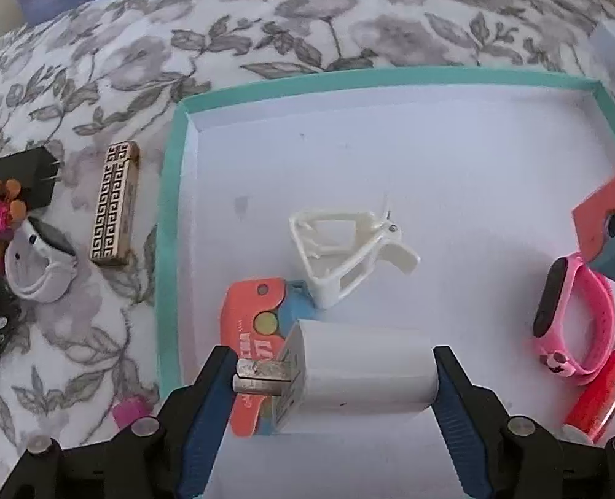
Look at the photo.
The teal tray at pixel (168, 228) and the white charger at pixel (362, 375) sit about 127 mm from each other.
Between the white clip at pixel (349, 252) and the pink watch at pixel (574, 317), the distance is 138 mm.
As the crow flies, the spot at pixel (116, 66) to the spot at pixel (211, 379) is 294 mm.
The spot at pixel (529, 15) is farther from the camera than the teal tray at pixel (168, 228) by 82 mm.
